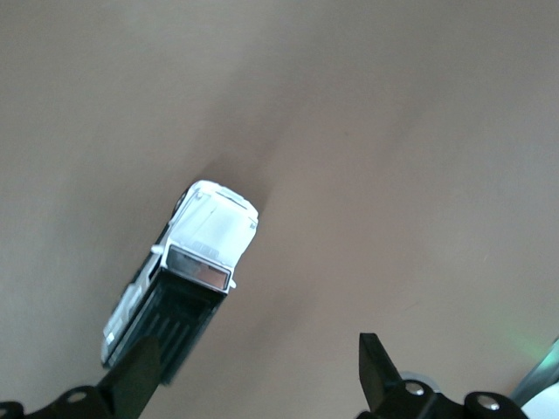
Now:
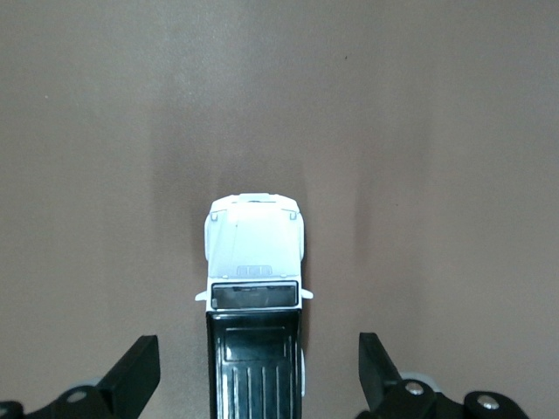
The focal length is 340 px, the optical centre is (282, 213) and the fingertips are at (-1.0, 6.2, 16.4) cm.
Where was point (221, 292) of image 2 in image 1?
[174, 254]
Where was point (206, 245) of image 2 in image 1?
[179, 212]
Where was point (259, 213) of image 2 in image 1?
[232, 211]
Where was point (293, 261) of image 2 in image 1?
[234, 256]
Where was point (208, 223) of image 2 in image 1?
[191, 196]
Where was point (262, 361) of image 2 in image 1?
[180, 317]
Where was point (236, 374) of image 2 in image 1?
[156, 317]
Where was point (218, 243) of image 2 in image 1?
[191, 217]
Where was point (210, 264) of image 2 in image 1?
[176, 228]
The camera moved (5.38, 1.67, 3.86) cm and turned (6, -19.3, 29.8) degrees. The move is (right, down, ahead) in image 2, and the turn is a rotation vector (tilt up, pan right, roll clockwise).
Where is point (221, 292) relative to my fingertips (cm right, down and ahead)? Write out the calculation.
Match in image 1: (174, 254)
Lens distortion: small
Corrected for the turn = (174, 254) rotated by (-6, 19.3, -29.8) degrees = (329, 306)
Parallax in x = 329 - 221 = 108 px
Pixels from centre = 329 - 282 = 47 px
Depth = (focal length * move right - pixels from centre * move ahead) / parallax = (340 * 5.38 - 47 * 3.86) / 108 = (1829.2 - 181.42) / 108 = 1647.78 / 108 = 15.3 cm
Right of the camera = (x - centre x) * depth / focal length = (221 - 282) * 15.3 / 340 = -2.7 cm
Down from the camera = (y - centre y) * depth / focal length = (292 - 213) * 15.3 / 340 = 3.6 cm
From the fingertips = (right, down, depth) - fingertips = (-2.7, 3.6, 15.3) - (-1.0, 6.2, 16.4) = (-1.7, -2.6, -1.1) cm
Would the fingertips close on that exact spot? no
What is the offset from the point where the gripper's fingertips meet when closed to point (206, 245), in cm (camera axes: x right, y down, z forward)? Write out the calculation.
Match in image 1: (179, 212)
Lens distortion: small
Corrected for the turn = (179, 212) rotated by (-6, 19.3, -29.8) degrees = (313, 267)
Parallax in x = 313 - 206 = 107 px
Pixels from centre = 313 - 282 = 31 px
Depth = (focal length * move right - pixels from centre * move ahead) / parallax = (340 * 5.38 - 31 * 3.86) / 107 = (1829.2 - 119.66) / 107 = 1709.54 / 107 = 16.0 cm
Right of the camera = (x - centre x) * depth / focal length = (206 - 282) * 16.0 / 340 = -3.6 cm
Down from the camera = (y - centre y) * depth / focal length = (245 - 213) * 16.0 / 340 = 1.5 cm
From the fingertips = (right, down, depth) - fingertips = (-3.6, 1.5, 16.0) - (-1.0, 6.2, 16.4) = (-2.6, -4.7, -0.4) cm
Would the fingertips close on that exact spot? no
